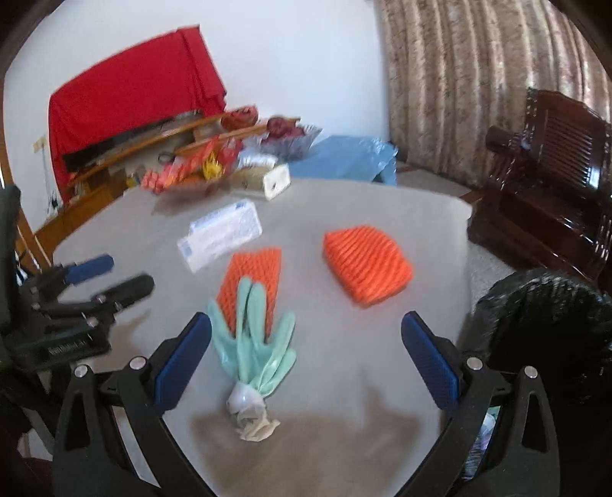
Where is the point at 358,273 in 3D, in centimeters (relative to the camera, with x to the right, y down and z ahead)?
(5.4, 2.4, 23.6)

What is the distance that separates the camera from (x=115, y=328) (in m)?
0.235

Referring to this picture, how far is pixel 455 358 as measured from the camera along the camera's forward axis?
0.217 feet

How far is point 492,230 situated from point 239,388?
1235mm

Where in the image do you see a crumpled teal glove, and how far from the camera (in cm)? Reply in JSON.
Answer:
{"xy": [256, 343], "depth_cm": 18.3}

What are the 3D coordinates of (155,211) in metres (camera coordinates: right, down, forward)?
(-0.427, -0.110, 0.557)

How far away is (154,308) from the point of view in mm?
266

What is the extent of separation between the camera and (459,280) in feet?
0.792

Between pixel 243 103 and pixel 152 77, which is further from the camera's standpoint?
pixel 243 103

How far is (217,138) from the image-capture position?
0.559 meters

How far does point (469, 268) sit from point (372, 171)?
0.642 meters

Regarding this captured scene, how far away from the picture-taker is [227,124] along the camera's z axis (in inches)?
50.94

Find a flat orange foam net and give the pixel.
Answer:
(255, 276)

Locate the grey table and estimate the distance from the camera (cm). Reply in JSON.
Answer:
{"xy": [344, 382], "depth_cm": 17.4}

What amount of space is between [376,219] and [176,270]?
0.332m

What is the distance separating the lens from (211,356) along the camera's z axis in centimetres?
20.6

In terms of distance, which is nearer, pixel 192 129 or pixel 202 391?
pixel 202 391

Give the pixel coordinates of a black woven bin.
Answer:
(547, 328)

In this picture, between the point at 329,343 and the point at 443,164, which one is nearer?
the point at 329,343

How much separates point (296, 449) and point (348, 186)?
469 millimetres

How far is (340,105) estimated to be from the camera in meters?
1.890
